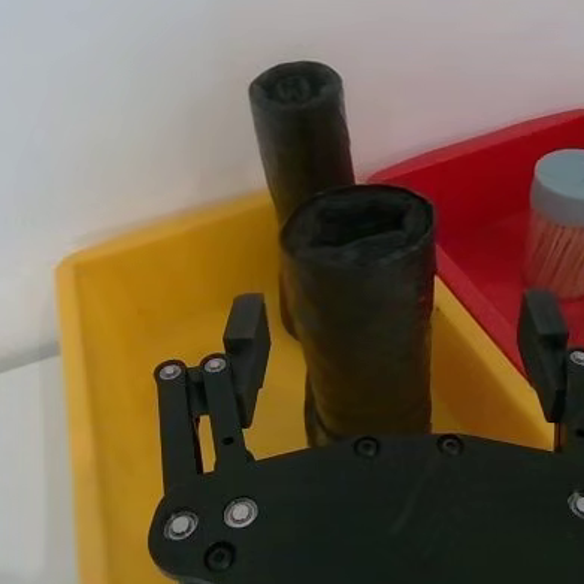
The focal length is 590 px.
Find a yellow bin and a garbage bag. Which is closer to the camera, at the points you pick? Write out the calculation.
Yellow bin: pixel (123, 405), depth ≈ 31.8 cm
Garbage bag: pixel (359, 300), depth ≈ 17.3 cm
Compare the depths: 17.3 < 31.8
Answer: garbage bag
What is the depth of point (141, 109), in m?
0.323
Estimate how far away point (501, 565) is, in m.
0.098
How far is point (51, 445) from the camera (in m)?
0.325
